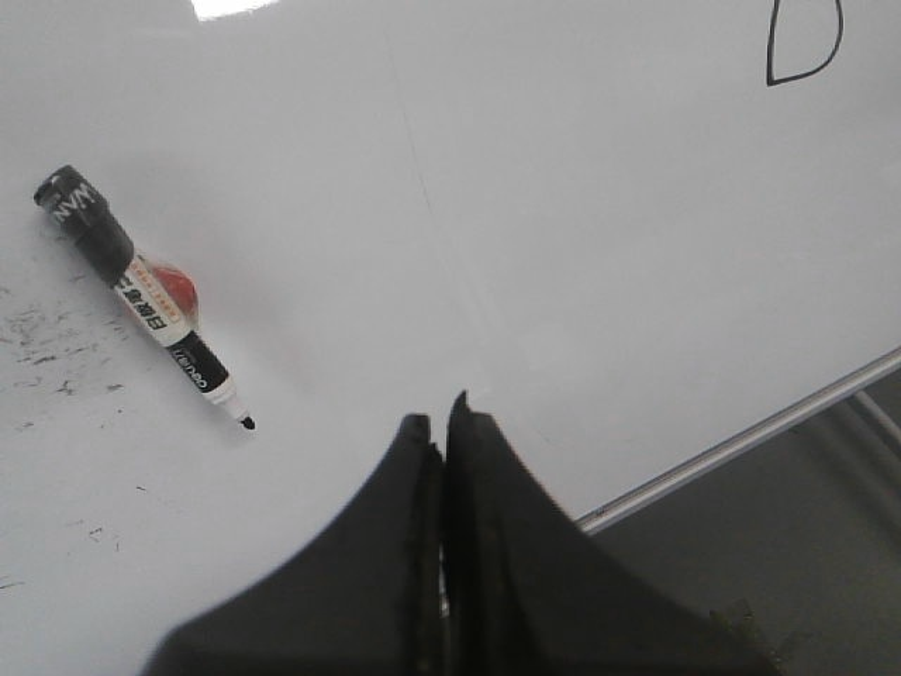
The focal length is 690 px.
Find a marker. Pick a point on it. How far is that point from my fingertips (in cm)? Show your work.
Where the fingertips would meet: at (449, 507), depth: about 11.6 cm
Marker: at (145, 285), depth: about 28.7 cm
Ahead = object depth - fingertip depth = 28.7 - 11.6 = 17.1 cm
Right of the fingertips: about -12.5 cm
Down from the fingertips: about -4.3 cm
Total distance = sqrt(ahead^2 + right^2 + down^2) = sqrt(17.1^2 + (-12.5)^2 + (-4.3)^2) = 21.6 cm
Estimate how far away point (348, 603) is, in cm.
6.0
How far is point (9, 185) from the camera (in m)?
0.280
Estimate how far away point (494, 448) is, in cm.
9.8
